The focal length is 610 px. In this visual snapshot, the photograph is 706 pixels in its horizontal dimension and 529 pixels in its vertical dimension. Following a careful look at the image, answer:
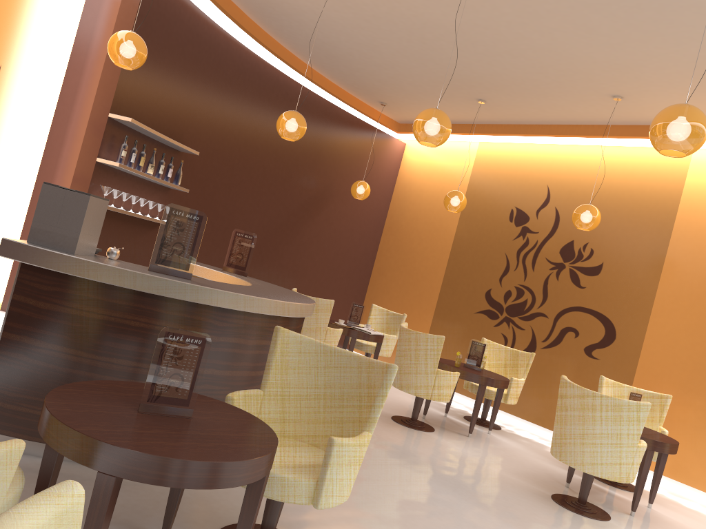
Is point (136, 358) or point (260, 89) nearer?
point (136, 358)

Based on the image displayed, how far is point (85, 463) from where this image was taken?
193 cm

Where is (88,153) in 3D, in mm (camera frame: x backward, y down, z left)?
(-5900, -1068, 2551)

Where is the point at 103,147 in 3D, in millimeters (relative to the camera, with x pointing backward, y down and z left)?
(-5920, -1138, 2420)

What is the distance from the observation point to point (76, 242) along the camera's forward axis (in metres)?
3.31

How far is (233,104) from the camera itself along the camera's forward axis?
7722mm

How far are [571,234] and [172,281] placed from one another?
20.3 feet

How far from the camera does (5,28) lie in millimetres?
5320

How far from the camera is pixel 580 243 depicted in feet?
26.3

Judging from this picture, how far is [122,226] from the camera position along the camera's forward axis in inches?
256

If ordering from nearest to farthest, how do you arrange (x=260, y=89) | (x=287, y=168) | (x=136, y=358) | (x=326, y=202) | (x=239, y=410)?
1. (x=239, y=410)
2. (x=136, y=358)
3. (x=260, y=89)
4. (x=287, y=168)
5. (x=326, y=202)

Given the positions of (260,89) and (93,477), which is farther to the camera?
(260,89)

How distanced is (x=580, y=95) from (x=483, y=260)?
2881 millimetres

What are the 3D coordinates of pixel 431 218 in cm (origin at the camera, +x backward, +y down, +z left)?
(-987, -75, -127)

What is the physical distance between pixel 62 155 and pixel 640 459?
20.9 ft

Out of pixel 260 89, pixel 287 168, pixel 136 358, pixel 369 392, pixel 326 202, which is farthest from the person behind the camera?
pixel 326 202

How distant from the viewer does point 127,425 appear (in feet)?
6.96

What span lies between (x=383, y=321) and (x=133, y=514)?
259 inches

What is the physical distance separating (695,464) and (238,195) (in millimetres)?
6278

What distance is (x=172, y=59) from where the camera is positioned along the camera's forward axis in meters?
6.61

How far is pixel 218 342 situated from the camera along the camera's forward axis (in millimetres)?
3654

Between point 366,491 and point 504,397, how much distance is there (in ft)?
12.1

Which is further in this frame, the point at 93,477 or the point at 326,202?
the point at 326,202
